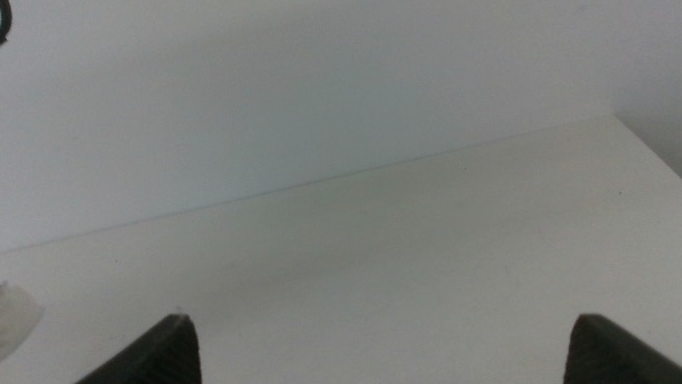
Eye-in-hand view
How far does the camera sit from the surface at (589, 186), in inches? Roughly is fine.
roughly 20 inches
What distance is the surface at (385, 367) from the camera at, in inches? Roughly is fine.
roughly 15 inches
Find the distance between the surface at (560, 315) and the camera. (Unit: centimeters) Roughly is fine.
roughly 38 centimeters
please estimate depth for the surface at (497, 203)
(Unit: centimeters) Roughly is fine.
roughly 52 centimeters
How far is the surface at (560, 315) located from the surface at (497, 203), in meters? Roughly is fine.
roughly 0.16 meters
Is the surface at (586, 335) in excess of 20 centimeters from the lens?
no
